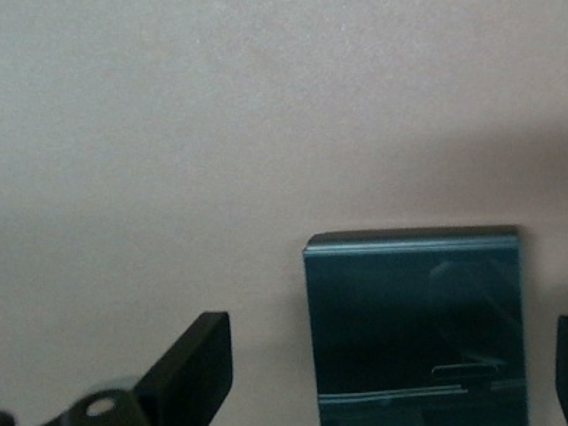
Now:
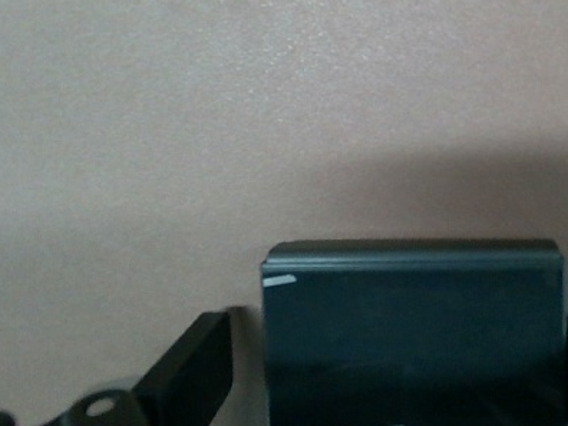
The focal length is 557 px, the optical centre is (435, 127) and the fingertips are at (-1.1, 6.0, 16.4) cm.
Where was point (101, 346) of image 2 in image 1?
[180, 317]
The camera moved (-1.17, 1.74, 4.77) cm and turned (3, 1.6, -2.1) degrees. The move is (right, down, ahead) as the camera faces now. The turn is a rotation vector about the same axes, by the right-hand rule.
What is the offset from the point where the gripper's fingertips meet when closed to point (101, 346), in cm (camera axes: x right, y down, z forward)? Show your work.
Same point in image 1: (180, 317)
Lens distortion: small
Corrected for the turn = (180, 317) rotated by (-3, -1.6, 2.1) degrees = (148, 343)
Parallax in x = 148 − 101 = 47 px
Pixels from centre = 148 − 435 = -287 px
Depth = (focal length × move right − pixels from centre × move ahead) ÷ parallax = (557 × (-1.17) − (-287) × 4.77) ÷ 47 = (-651.69 − (-1368.99)) ÷ 47 = 717.3 ÷ 47 = 15.3 cm
Right of the camera ≈ -9.3 cm
Down from the camera ≈ 6.1 cm
Offset = (right, down, depth) − fingertips = (-9.3, 6.1, 15.3) − (-1.1, 6.0, 16.4) = (-8.2, 0.1, -1.1) cm
Between the fingers? no
